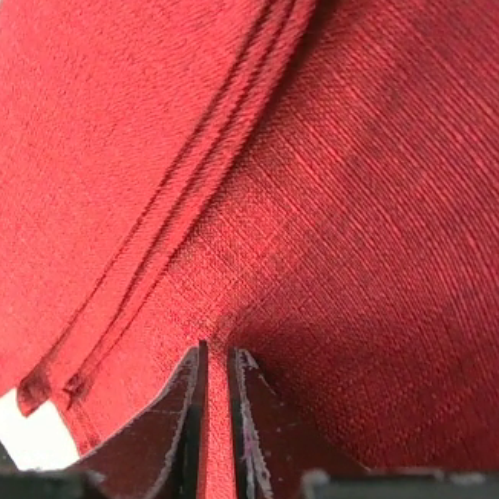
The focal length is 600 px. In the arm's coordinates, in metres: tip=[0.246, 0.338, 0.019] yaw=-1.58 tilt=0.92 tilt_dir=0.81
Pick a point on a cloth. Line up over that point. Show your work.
Cloth: at (398, 155)
Spot straight below the gripper: (218, 363)
Error right in the image ≈ 0.041 m
Error up in the image ≈ 0.052 m
Image right, in the arm's axes = (cos(yaw), sin(yaw)) = (cos(-1.58), sin(-1.58)) = (-0.009, -1.000)
Image up, in the arm's axes = (-sin(yaw), cos(yaw)) = (1.000, -0.009)
Move = error right × image right + error up × image up = 0.041 × (-0.009, -1.000) + 0.052 × (1.000, -0.009) = (0.052, -0.041) m
Goal = tip + move = (0.246, 0.338) + (0.052, -0.041) = (0.298, 0.297) m
Length of the move = √(0.052² + (-0.041)²) = 0.066 m
Lined up already (within 0.02 m)? 0.066 ≥ 0.02, so no
